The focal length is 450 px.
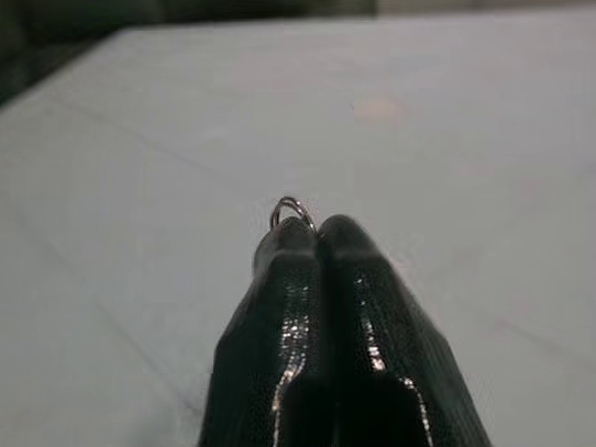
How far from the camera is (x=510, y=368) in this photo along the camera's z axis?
0.554 feet

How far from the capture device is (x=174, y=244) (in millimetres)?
242

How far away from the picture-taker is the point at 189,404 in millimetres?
163

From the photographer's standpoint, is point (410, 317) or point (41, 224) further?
point (41, 224)

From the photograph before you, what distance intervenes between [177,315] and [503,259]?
155 mm

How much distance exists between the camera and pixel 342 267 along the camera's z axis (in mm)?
75

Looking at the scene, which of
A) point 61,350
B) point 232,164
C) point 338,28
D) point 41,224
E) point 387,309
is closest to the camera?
point 387,309

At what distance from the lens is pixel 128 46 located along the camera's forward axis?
0.882m

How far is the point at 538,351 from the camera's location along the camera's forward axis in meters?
0.174

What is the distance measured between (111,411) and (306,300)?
0.131 metres

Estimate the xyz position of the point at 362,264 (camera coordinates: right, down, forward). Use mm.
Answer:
(10, 7, 74)

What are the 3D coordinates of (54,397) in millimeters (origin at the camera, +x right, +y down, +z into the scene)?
(-93, 66, 169)

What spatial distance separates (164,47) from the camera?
0.863 metres

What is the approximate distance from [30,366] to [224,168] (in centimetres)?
17.3

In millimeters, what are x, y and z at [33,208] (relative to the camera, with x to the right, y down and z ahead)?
(-173, -10, 286)

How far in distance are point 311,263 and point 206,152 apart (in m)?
0.277

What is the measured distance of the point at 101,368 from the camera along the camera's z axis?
17.8 cm

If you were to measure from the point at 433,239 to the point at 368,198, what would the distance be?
2.01 inches

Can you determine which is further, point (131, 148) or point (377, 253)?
point (131, 148)

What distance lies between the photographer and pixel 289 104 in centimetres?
40.7

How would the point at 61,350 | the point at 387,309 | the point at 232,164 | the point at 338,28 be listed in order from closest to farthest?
the point at 387,309, the point at 61,350, the point at 232,164, the point at 338,28
